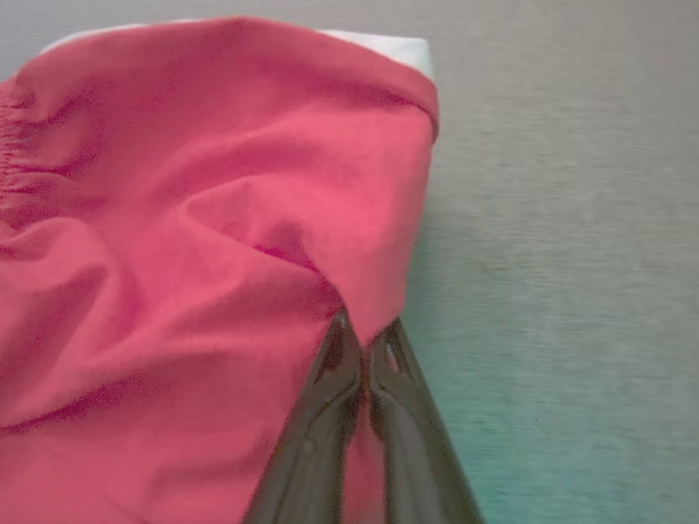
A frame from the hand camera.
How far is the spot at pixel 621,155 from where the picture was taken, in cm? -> Approximately 17.9 centimeters.
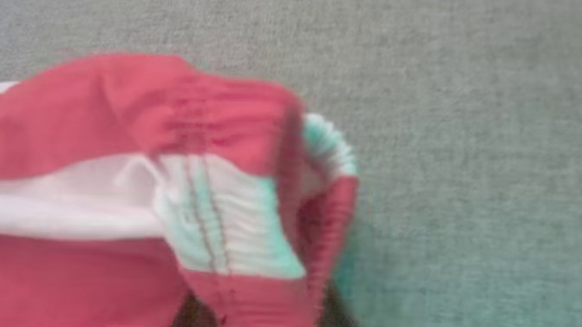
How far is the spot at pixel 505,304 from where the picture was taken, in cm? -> Approximately 8.7 centimeters.
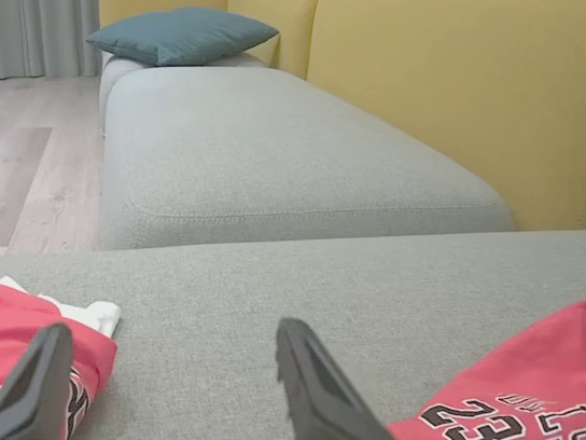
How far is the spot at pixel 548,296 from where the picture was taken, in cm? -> Approximately 45.0 centimeters.
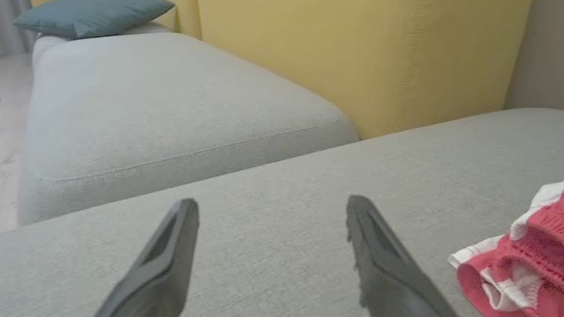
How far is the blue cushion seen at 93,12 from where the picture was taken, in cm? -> Approximately 145.0 centimeters.
